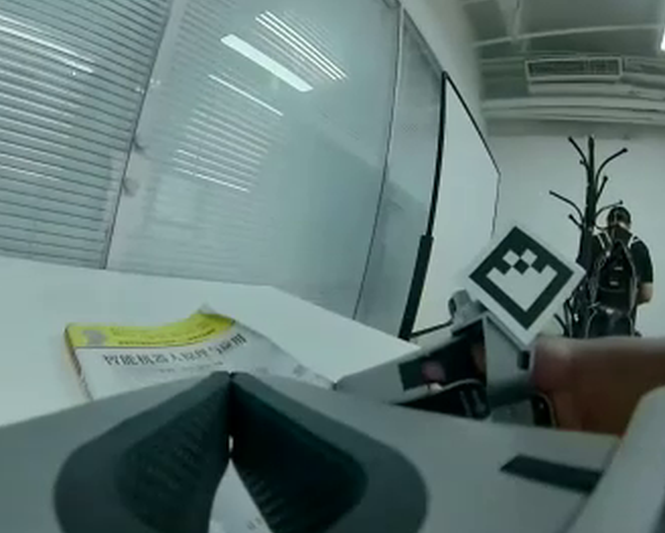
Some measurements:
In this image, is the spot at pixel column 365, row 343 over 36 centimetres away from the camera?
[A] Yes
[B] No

[A] Yes

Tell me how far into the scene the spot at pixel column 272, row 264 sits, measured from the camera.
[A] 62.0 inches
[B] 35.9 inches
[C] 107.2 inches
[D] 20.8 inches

[B] 35.9 inches

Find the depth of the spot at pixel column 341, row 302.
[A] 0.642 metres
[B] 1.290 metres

[B] 1.290 metres

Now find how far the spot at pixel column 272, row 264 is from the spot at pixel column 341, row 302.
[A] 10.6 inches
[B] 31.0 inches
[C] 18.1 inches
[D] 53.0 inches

[C] 18.1 inches

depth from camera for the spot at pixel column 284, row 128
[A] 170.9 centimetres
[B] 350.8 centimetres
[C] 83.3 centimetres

[C] 83.3 centimetres

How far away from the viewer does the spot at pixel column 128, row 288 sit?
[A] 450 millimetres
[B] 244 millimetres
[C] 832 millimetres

[A] 450 millimetres

